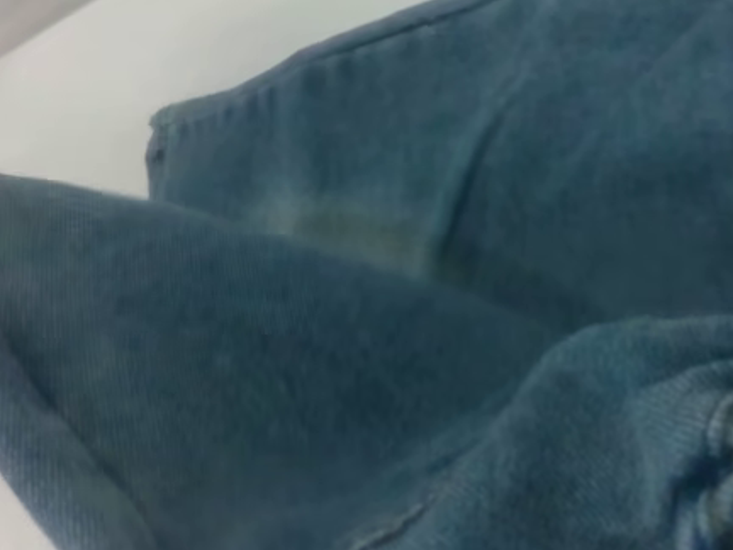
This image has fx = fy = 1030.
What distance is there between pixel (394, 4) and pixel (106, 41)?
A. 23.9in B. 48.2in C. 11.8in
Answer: C
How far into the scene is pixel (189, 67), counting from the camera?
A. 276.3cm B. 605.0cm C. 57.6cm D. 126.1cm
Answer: C
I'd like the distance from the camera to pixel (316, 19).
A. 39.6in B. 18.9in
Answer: B
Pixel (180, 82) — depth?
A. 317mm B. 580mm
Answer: B
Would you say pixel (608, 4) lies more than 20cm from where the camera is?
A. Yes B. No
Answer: A
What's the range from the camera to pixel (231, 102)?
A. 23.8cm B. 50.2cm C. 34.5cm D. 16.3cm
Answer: B
